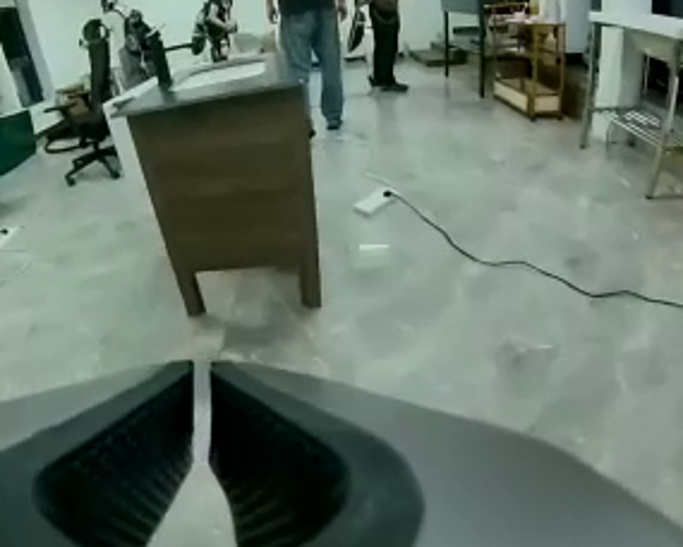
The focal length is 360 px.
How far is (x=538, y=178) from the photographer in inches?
74.08

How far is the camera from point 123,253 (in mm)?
1466

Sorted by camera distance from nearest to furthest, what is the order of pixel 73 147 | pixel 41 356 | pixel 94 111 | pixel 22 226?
pixel 41 356
pixel 22 226
pixel 94 111
pixel 73 147

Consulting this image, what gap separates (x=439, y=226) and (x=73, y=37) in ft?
18.076

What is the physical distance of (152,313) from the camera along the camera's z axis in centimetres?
120.3

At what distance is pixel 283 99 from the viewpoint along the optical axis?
0.790 meters

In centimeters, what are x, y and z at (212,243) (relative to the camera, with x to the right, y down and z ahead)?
(-37.2, -7.9, 101.9)

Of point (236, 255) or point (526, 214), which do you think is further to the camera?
point (526, 214)

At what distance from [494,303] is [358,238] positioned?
1.891 ft

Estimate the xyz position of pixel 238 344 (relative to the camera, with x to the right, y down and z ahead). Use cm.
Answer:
(-30.9, 22.9, 112.6)

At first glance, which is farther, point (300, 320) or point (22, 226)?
point (22, 226)

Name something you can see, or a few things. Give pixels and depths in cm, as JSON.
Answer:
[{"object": "desk", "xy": [240, 181], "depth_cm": 90.7}]

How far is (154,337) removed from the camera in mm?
1119

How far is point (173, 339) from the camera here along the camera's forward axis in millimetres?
1123

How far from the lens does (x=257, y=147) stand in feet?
2.810

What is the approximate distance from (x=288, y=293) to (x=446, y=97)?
2639 millimetres

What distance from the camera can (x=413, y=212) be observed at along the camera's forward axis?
169.1cm

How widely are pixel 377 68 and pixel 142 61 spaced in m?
2.300
